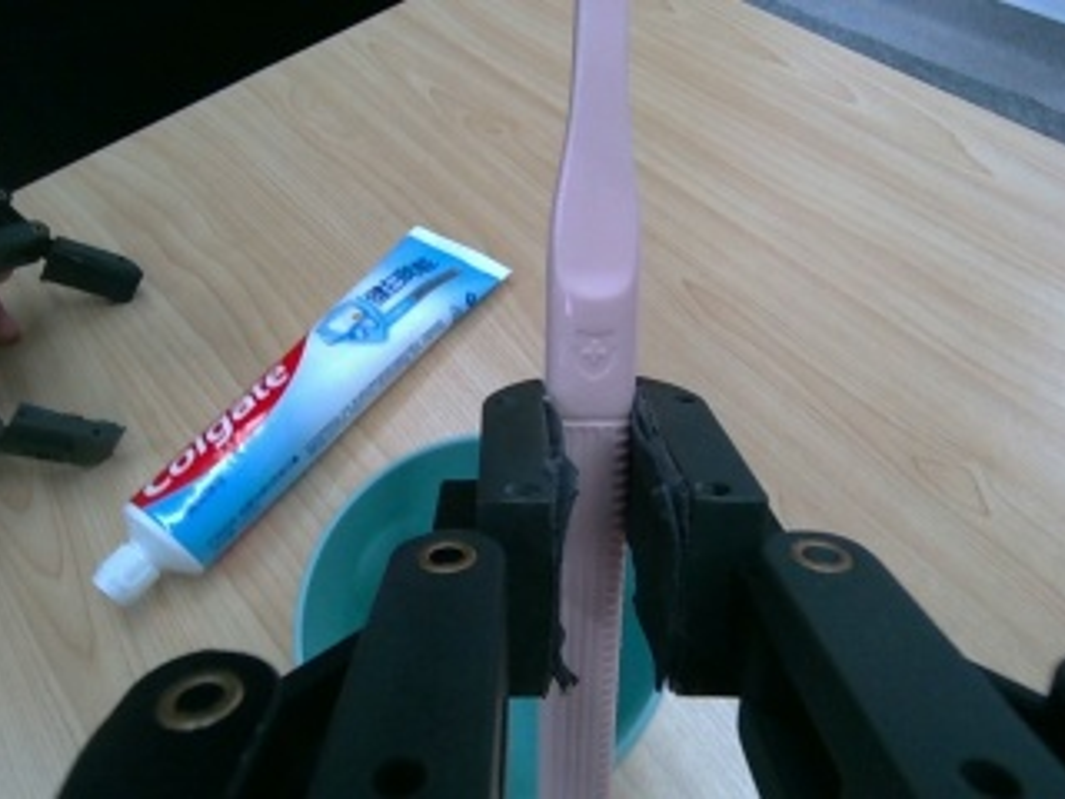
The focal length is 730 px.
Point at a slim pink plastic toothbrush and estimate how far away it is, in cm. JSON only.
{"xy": [590, 304], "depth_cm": 9.4}
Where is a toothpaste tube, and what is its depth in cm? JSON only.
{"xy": [234, 471], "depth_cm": 27.3}
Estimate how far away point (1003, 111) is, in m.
1.313
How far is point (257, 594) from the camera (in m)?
0.275
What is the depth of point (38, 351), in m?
0.355
